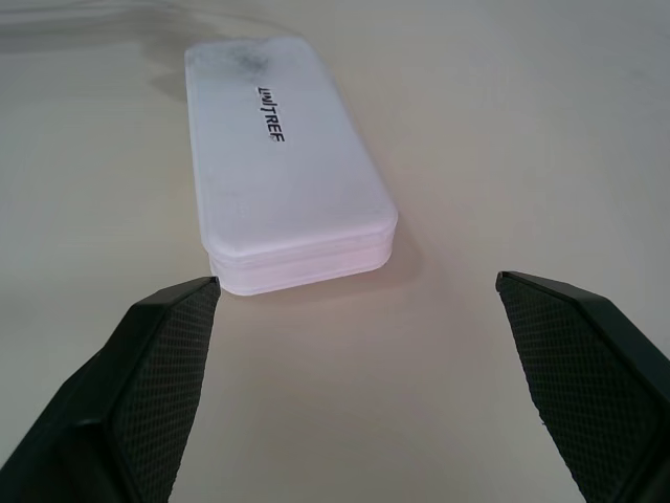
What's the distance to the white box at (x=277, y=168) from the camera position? ~16cm
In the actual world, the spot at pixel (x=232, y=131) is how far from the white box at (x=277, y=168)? ~3cm
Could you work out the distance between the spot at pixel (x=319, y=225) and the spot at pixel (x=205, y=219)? ~4cm
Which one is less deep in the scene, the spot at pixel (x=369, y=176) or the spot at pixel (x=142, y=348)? The spot at pixel (x=142, y=348)
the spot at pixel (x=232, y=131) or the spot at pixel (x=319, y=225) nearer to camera The spot at pixel (x=319, y=225)
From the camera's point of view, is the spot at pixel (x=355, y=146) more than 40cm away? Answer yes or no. No
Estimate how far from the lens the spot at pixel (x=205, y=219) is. ~15cm
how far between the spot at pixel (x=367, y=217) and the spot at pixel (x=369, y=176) ~2cm
